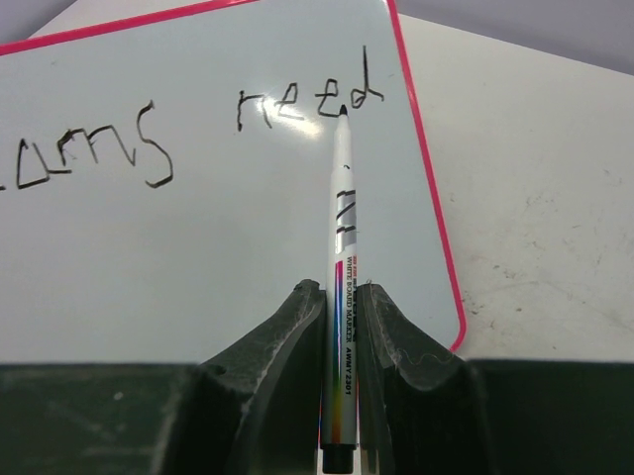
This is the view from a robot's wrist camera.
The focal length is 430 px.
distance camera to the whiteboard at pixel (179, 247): 0.301m
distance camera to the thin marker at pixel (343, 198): 0.154m
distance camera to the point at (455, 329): 0.343m
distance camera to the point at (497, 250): 0.410m
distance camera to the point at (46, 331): 0.299m
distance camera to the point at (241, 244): 0.306m
